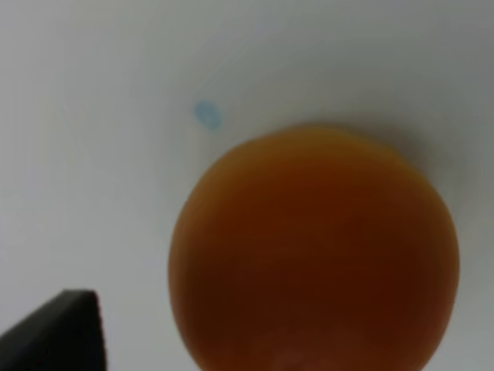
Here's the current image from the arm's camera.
### how far ahead along the gripper direction is the red-orange round fruit at (x=313, y=261)
Give it in cm.
0.9 cm

### by how far is the red-orange round fruit at (x=313, y=261) above or below the gripper axis in the wrist cam image
Give it in cm.
Up by 0.6 cm

### How far do I need to slide sideways to line up with the red-orange round fruit at (x=313, y=261)? Give it in cm.
Left by 0.7 cm

